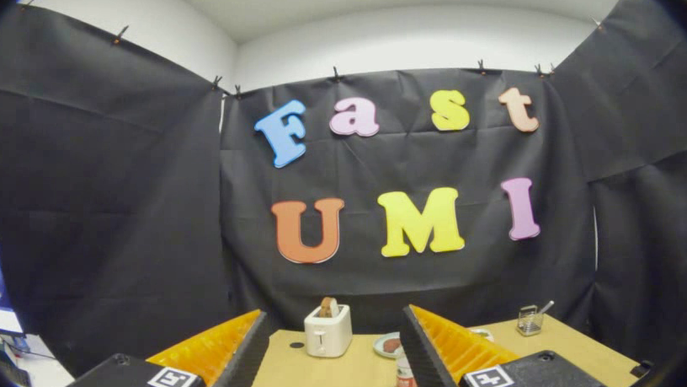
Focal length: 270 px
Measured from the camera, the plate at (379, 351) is 78 centimetres away.
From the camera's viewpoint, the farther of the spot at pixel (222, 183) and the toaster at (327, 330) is the spot at pixel (222, 183).
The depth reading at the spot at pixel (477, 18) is 169 centimetres.
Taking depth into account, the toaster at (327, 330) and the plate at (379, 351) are 21 centimetres apart.
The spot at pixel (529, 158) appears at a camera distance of 106 centimetres.
